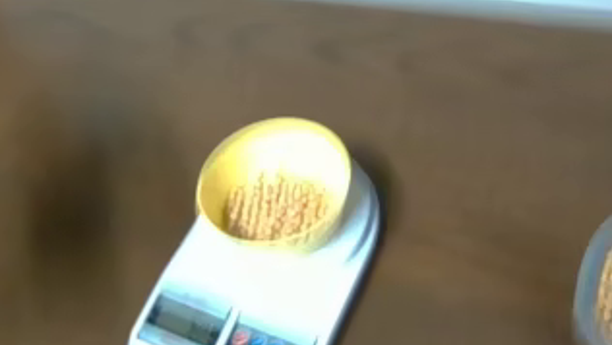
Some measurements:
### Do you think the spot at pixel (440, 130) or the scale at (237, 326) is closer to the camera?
the scale at (237, 326)

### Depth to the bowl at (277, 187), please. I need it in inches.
about 20.1 in

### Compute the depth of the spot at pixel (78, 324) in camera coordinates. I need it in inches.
about 20.7 in

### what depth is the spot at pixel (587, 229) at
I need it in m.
about 0.497 m

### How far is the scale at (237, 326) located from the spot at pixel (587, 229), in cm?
about 28.4 cm

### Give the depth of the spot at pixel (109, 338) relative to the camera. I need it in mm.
about 512 mm

